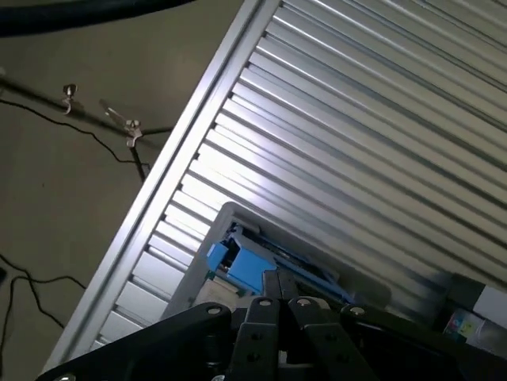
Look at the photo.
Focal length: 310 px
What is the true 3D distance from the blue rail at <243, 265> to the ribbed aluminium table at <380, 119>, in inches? 10.2 in.
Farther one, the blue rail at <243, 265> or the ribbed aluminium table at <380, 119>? The ribbed aluminium table.
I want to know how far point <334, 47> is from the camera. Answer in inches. 14.1 in.
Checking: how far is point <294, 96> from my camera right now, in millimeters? 359 mm.
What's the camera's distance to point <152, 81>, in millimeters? 1269 mm.
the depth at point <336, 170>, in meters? 0.358 m.
